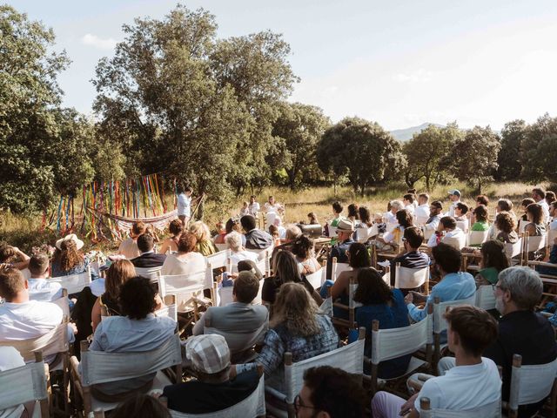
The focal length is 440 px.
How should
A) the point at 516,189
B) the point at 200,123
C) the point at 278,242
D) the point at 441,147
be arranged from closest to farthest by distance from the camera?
the point at 278,242 < the point at 200,123 < the point at 516,189 < the point at 441,147

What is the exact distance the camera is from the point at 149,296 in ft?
10.3

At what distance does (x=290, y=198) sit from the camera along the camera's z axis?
24.8 metres

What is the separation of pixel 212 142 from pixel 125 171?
345 cm

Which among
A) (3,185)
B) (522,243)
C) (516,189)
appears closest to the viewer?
(522,243)

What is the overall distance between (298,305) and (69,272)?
378cm

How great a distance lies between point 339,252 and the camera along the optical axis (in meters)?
6.09

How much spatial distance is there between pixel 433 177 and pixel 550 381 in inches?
1202

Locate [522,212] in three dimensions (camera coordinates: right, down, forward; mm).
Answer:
(8400, 135, 15031)

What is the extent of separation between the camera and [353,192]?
26.3 m

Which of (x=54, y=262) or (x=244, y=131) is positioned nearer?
(x=54, y=262)

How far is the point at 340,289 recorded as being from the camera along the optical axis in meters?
4.40

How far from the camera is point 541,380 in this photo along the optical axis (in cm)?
258

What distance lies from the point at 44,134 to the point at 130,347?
1148cm

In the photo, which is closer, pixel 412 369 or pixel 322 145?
pixel 412 369

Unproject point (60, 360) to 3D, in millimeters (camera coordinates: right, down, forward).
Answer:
(-1855, 1292, 3717)

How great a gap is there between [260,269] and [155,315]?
241cm

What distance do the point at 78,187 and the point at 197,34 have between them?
6310mm

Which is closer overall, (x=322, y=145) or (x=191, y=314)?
(x=191, y=314)

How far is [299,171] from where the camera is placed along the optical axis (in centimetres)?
3378

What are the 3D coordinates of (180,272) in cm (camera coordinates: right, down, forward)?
(-120, 77, 534)

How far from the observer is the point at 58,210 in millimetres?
11648

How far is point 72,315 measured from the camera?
179 inches
